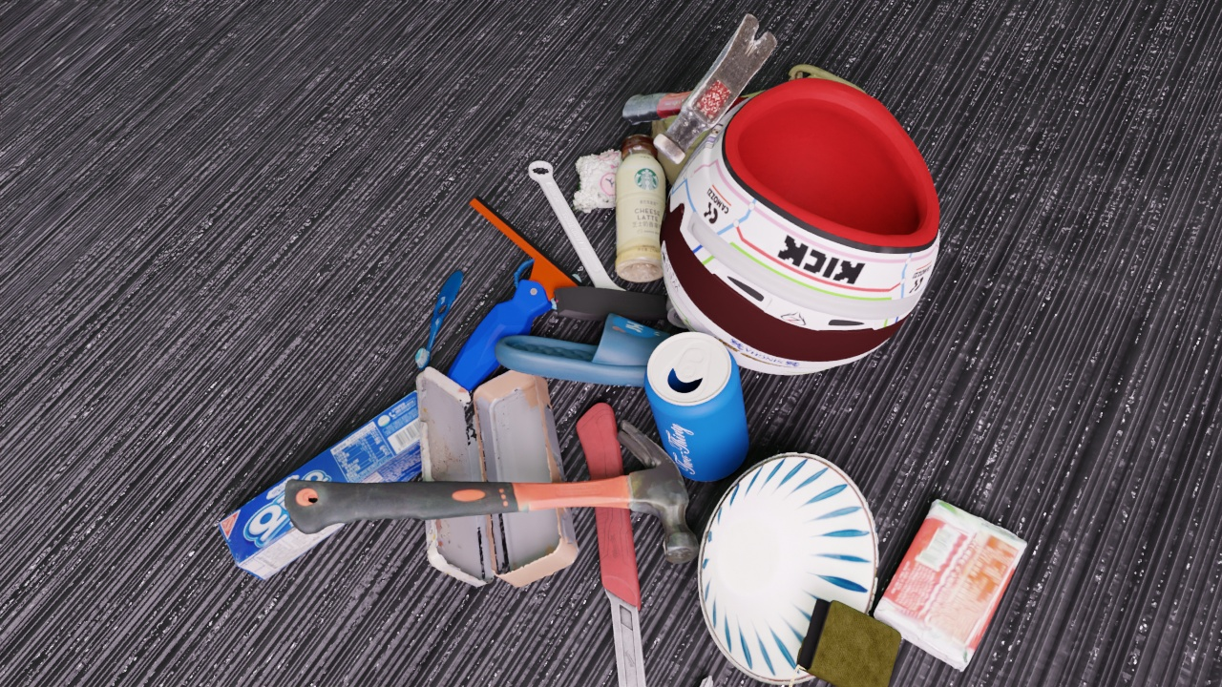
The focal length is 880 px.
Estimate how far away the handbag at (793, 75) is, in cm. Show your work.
Edges: (661, 164), (842, 77)
Real size ≈ 22.6 cm
Apparent size = √((842 − 661)² + (164 − 77)²) = 201 px
Depth = focal length × real size / apparent size = 880 × 22.6 / 201 = 98.9 cm
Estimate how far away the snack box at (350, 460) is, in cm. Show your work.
Edges: (232, 557), (419, 430)
Real size ≈ 22.1 cm
Apparent size = √((419 − 232)² + (557 − 430)²) = 226 px
Depth = focal length × real size / apparent size = 880 × 22.1 / 226 = 86.1 cm
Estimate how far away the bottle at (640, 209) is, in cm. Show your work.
Edges: (640, 134), (640, 283)
Real size ≈ 16.2 cm
Apparent size = 283 − 134 = 149 px
Depth = focal length × real size / apparent size = 880 × 16.2 / 149 = 95.7 cm
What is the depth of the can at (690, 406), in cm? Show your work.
Edges: (676, 334), (722, 478)
Real size ≈ 13.3 cm
Apparent size = √((722 − 676)² + (478 − 334)²) = 151 px
Depth = focal length × real size / apparent size = 880 × 13.3 / 151 = 77.5 cm
